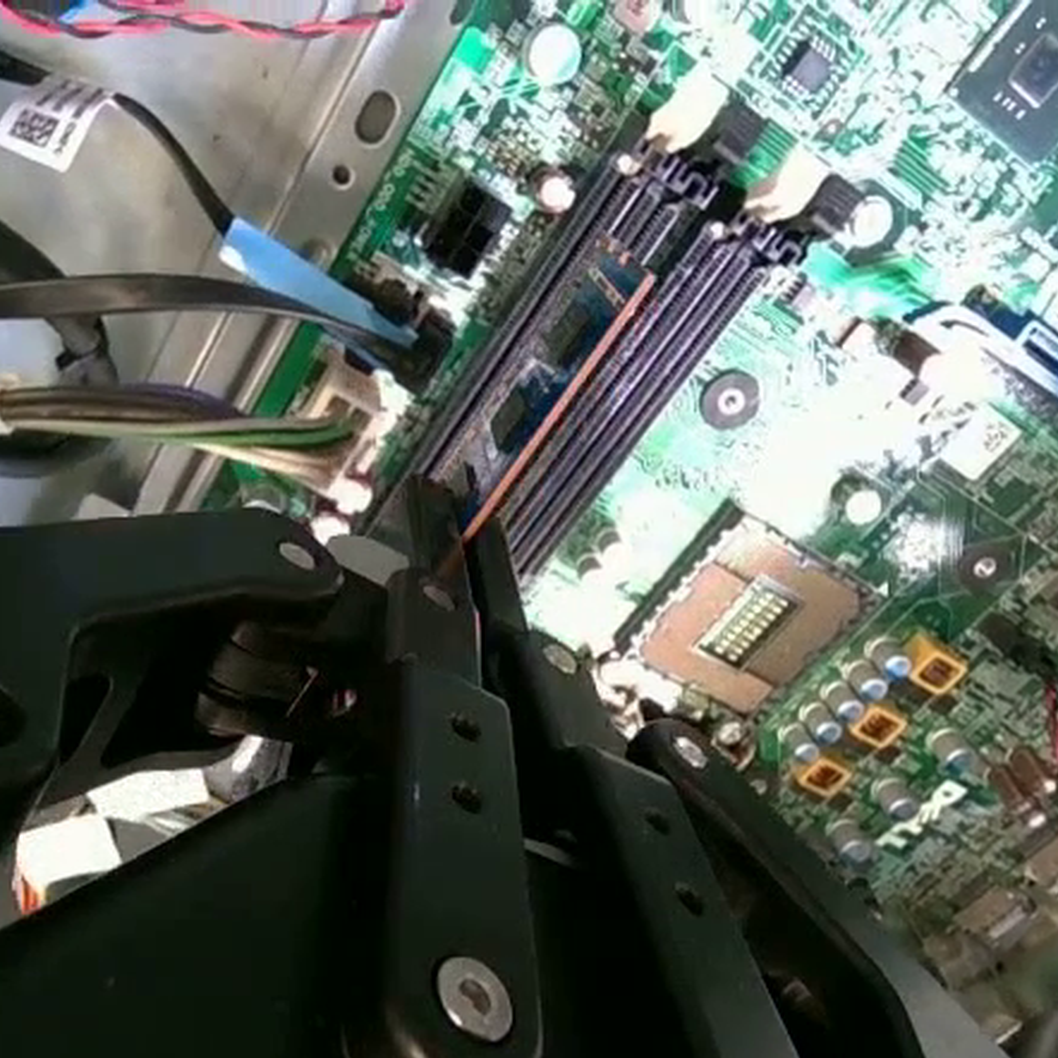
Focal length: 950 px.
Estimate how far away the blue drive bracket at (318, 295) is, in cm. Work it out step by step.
Actual span ≈ 3.3 cm
Opposite edges: (226, 236), (398, 346)
Span in pixels = sqrt((398 - 226)^2 + (346 - 236)^2) = 204 px
Depth = focal length * actual span / span in pixels = 950 * 3.3 / 204 = 15.4 cm
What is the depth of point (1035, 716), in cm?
23.3
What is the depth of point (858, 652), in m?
0.220
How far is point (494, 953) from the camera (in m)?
0.067
